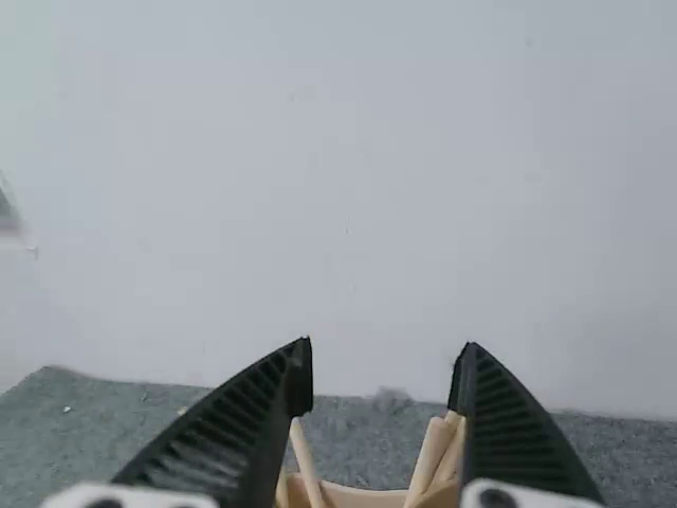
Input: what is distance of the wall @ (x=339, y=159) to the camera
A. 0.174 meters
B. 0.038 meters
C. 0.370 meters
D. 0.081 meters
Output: C
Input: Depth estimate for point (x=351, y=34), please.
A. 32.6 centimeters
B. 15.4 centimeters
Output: A
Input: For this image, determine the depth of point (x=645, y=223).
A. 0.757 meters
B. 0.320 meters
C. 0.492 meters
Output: B
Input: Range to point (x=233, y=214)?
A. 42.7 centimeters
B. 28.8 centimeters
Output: A
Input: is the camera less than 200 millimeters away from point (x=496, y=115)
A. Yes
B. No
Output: B
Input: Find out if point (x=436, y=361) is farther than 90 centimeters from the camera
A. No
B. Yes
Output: A
